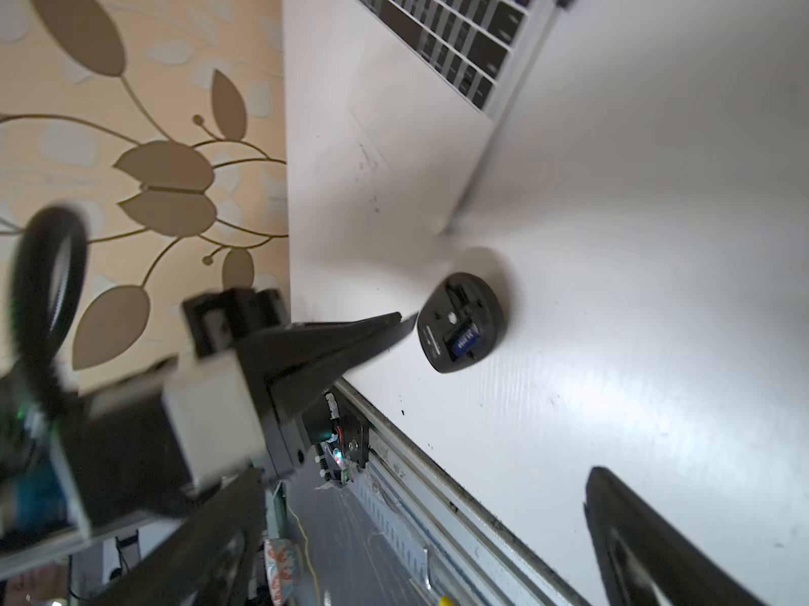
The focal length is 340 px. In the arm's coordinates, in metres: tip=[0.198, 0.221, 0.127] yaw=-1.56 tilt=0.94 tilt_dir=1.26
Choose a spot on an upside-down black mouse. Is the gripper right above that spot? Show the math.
Upside-down black mouse: at (461, 322)
Spot straight below the gripper: (617, 376)
Gap right in the picture ≈ -0.086 m
Gap up in the picture ≈ 0.012 m
Picture right, in the arm's axes = (cos(yaw), sin(yaw)) = (cos(-1.56), sin(-1.56)) = (0.011, -1.000)
Picture up, in the arm's axes = (-sin(yaw), cos(yaw)) = (1.000, 0.011)
Move = gap right · picture right + gap up · picture up = -0.086 · (0.011, -1.000) + 0.012 · (1.000, 0.011) = (0.011, 0.086) m
Target = tip + move = (0.198, 0.221) + (0.011, 0.086) = (0.209, 0.307) m
Distance to move = √(0.011² + 0.086²) = 0.087 m
Lined up (within 0.02 m)? 0.087 ≥ 0.02, so no
